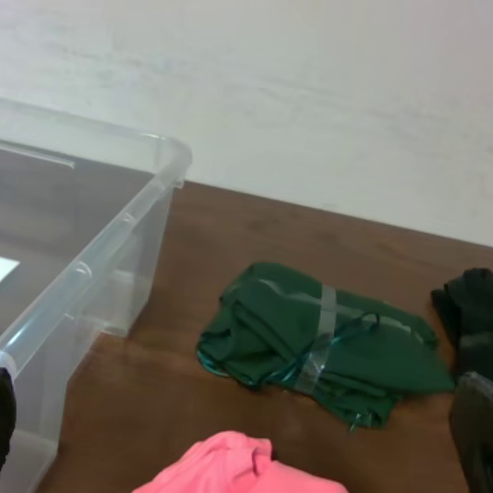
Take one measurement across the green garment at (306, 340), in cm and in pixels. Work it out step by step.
True span ≈ 16.3 cm
Edges: (221, 309), (442, 391)
Span in pixels = √((442 − 221)² + (391 − 309)²) = 236 px
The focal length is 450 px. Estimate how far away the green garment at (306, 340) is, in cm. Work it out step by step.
Depth = focal length × true span ÷ span in pixels = 450 × 16.3 ÷ 236 = 31.1 cm
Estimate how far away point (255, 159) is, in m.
0.600
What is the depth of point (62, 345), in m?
0.209
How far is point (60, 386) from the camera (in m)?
0.230
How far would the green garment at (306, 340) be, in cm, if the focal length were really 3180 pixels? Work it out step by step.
Depth = focal length × true span ÷ span in pixels = 3180 × 16.3 ÷ 236 = 219.6 cm
